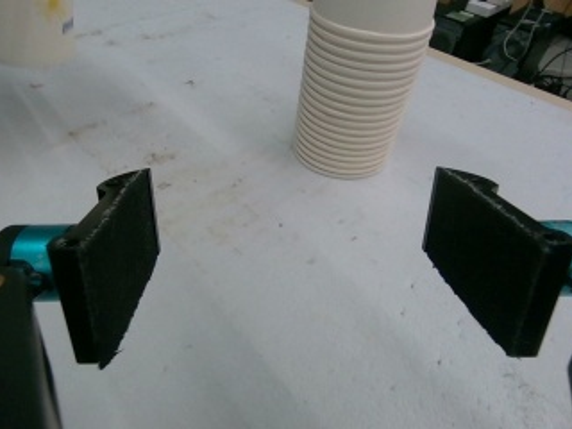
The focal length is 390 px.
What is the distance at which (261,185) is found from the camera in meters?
0.264

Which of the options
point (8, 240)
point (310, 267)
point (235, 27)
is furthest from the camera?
point (235, 27)

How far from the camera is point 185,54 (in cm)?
39.7

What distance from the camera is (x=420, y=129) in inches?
13.00

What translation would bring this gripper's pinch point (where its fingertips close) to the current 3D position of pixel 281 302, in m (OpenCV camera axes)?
(-0.004, 0.039, 0.088)

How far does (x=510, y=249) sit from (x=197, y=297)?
0.152m

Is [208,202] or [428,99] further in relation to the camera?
[428,99]

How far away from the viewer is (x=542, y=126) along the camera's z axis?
1.144ft

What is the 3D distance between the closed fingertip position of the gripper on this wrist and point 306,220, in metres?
0.132

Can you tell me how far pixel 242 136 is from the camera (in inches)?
11.85

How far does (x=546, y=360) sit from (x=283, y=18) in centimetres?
45.5

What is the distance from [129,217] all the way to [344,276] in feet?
0.484

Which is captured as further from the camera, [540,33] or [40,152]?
[540,33]

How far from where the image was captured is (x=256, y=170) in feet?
0.896

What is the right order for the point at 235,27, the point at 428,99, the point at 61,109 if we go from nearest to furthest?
the point at 61,109 < the point at 428,99 < the point at 235,27

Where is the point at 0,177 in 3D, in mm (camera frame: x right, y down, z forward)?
(-190, -24, 246)

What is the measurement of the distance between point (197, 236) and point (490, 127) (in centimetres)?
26.7

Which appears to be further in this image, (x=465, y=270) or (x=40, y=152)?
(x=40, y=152)

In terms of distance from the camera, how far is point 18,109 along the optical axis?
0.303 meters

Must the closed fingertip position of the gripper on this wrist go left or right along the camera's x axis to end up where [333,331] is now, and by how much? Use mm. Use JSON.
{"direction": "right", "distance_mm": 22}

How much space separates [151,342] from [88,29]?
39.8cm

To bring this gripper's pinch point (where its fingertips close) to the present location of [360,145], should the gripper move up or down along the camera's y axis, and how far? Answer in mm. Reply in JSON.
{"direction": "up", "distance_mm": 51}

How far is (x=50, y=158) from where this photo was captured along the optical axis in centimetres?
26.4

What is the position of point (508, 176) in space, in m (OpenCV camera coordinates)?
(0.162, -0.028, 0.295)

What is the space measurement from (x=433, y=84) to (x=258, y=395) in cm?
34.1

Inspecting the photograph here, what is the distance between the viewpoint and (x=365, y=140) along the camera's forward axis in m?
0.254

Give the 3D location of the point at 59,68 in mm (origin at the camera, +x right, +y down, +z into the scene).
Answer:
(-216, -140, 356)
